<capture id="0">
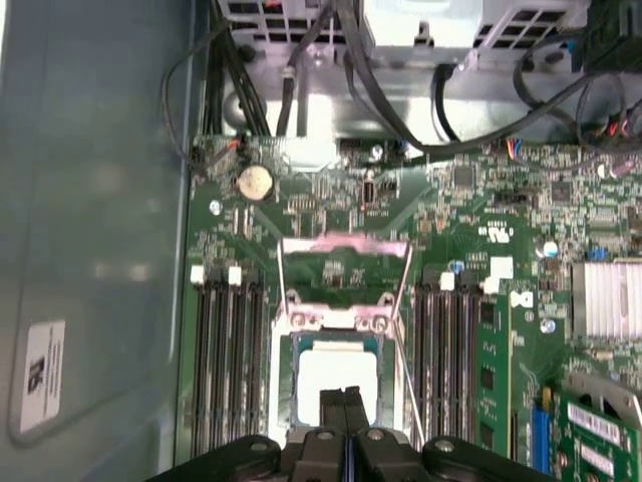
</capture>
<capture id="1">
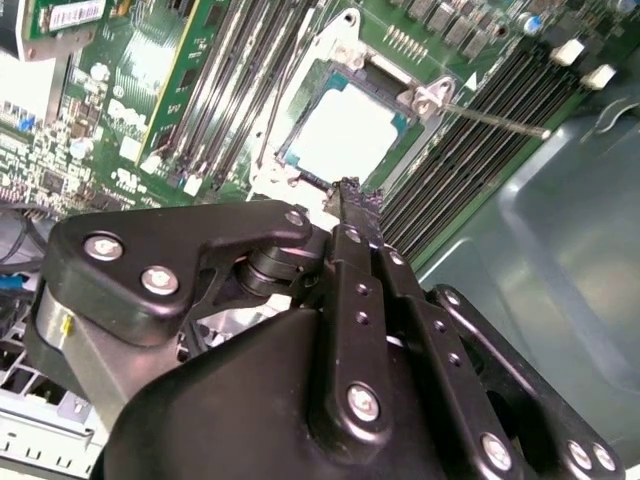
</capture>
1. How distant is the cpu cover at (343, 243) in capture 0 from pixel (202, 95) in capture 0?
5.3 in
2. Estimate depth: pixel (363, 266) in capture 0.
9.1 in
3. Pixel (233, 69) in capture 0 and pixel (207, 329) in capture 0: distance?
6.3 in
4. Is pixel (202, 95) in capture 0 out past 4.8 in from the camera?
yep
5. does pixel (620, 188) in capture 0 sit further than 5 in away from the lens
yep
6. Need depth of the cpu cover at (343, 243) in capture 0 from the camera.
9.1 in
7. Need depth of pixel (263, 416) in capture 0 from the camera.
8.8 in
